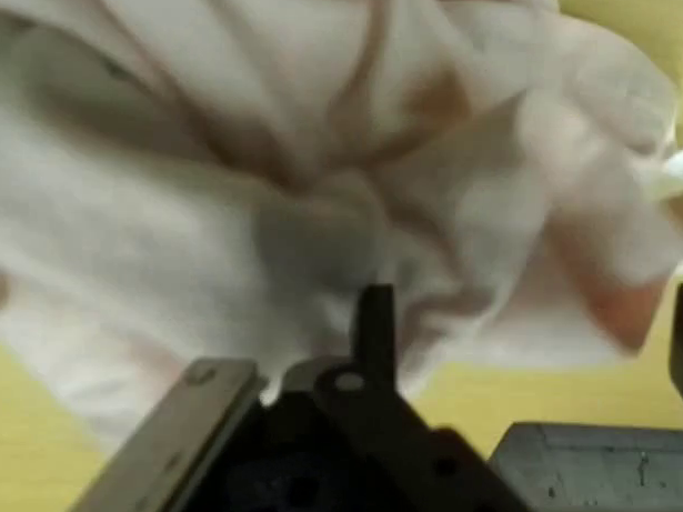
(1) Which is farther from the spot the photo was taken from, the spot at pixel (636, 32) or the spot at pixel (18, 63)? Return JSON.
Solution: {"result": "spot at pixel (636, 32)"}
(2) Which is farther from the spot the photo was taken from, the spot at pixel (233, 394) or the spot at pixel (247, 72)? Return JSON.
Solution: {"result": "spot at pixel (247, 72)"}
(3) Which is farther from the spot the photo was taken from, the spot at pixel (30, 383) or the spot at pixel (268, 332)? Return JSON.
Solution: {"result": "spot at pixel (30, 383)"}
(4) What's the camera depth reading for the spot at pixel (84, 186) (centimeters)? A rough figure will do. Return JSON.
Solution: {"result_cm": 17}
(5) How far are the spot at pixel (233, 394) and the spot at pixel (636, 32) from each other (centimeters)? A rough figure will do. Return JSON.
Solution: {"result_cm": 21}
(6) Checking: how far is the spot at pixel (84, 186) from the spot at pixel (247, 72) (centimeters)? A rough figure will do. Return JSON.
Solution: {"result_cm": 5}
